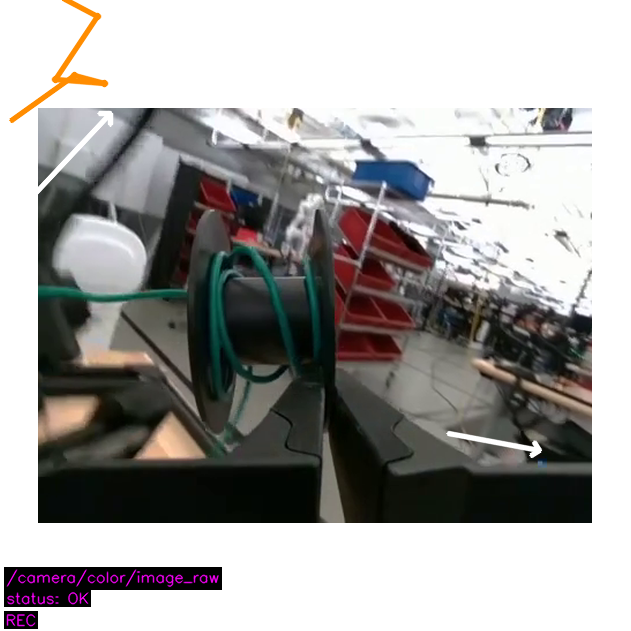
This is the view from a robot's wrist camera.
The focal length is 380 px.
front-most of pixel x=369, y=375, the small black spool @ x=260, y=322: the small black spool @ x=260, y=322
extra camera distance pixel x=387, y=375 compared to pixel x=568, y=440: 2.1 m
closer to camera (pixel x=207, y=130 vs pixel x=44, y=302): pixel x=44, y=302
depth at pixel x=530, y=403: 2.2 m
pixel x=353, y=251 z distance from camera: 3.1 m
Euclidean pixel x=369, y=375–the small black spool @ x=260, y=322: 3.9 m
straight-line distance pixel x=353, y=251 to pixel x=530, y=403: 1.7 m
